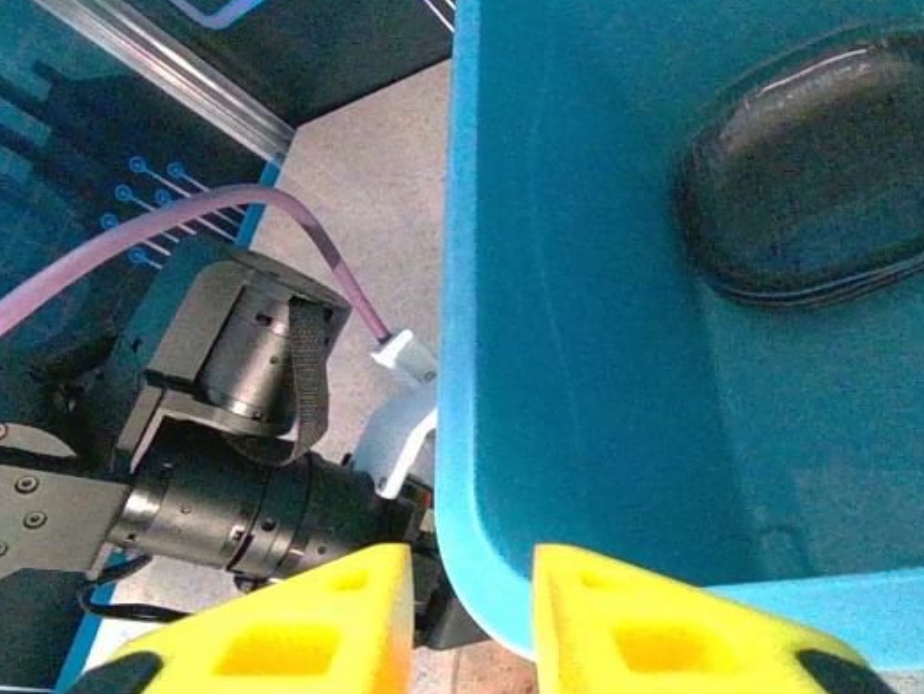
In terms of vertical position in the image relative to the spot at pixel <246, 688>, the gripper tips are further up.
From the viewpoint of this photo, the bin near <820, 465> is 29 centimetres away.
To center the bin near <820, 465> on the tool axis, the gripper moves 15 centimetres to the right and 11 centimetres down.
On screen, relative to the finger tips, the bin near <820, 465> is higher.
